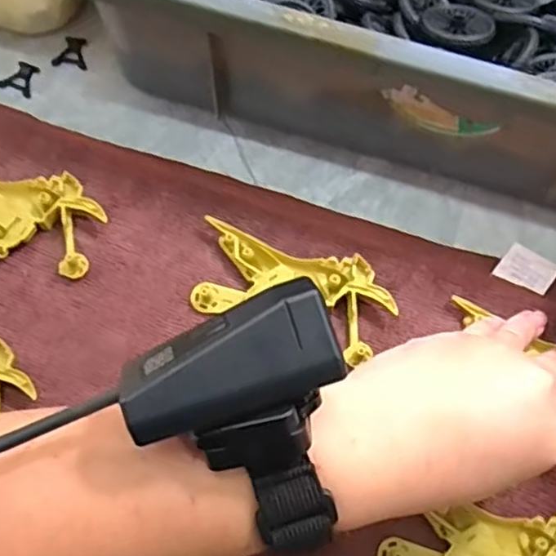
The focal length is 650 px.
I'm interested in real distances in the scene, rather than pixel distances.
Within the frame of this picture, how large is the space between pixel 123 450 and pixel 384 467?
91 mm

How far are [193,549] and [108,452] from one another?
44 mm

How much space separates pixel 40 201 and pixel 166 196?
6.7 cm

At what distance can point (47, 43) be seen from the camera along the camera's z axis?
412 millimetres

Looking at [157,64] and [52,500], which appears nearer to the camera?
[52,500]

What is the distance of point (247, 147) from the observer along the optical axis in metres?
0.39

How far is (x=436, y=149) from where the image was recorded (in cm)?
35.7

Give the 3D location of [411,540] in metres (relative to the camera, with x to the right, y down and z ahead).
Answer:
(0.063, 0.125, 0.297)

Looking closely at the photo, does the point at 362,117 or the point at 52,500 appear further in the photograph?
the point at 362,117

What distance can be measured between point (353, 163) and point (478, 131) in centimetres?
7.6

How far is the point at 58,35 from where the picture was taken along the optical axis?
0.41 m

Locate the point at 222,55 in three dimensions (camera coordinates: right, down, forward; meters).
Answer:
(-0.028, -0.111, 0.346)

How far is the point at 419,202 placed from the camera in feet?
1.24

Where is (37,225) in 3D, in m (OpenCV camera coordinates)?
(-0.127, -0.026, 0.351)

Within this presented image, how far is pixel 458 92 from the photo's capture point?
0.31m

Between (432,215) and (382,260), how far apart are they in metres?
0.04

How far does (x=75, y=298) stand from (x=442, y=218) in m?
0.20

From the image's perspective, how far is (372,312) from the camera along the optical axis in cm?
34.1

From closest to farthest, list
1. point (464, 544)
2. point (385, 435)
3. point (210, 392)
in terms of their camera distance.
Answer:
point (210, 392), point (385, 435), point (464, 544)

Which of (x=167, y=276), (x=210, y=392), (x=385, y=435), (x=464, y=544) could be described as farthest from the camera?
(x=167, y=276)

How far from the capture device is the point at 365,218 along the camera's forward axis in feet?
1.22

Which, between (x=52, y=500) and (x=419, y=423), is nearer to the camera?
(x=52, y=500)

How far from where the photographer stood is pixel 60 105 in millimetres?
401
